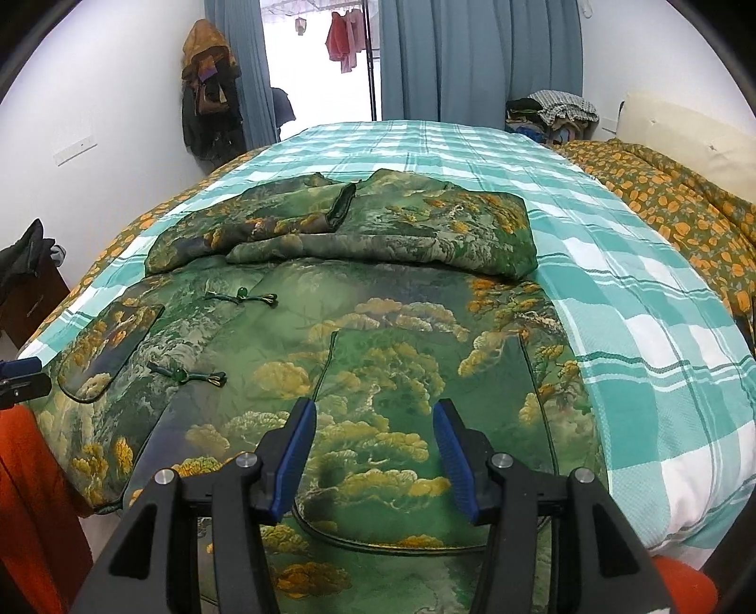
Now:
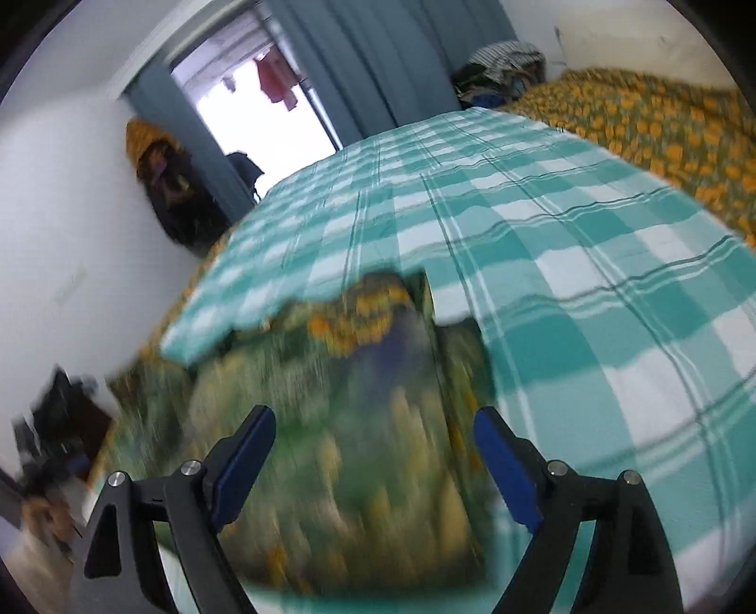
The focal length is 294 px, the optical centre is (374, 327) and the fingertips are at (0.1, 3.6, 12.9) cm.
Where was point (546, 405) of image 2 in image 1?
[578, 312]
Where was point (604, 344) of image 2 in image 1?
[613, 299]
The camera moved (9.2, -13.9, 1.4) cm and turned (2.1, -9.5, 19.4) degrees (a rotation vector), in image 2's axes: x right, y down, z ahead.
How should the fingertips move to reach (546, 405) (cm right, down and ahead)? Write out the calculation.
In image 1: (578, 312)
Lens distortion: too large to triangulate
Depth ≈ 19.4 cm
Right of the camera ≈ 13.4 cm
Down from the camera ≈ 6.1 cm
Offset = (right, down, depth) − fingertips = (13.4, 6.1, 19.4) − (0.1, 3.6, 12.9) = (13.3, 2.5, 6.5) cm
Between the fingers? no
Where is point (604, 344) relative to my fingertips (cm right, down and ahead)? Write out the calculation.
In image 1: (613, 299)
Lens distortion: too large to triangulate
Depth ≈ 20.2 cm
Right of the camera ≈ 20.6 cm
Down from the camera ≈ 1.5 cm
Offset = (right, down, depth) − fingertips = (20.6, 1.5, 20.2) − (0.1, 3.6, 12.9) = (20.5, -2.1, 7.3) cm
Between the fingers? no
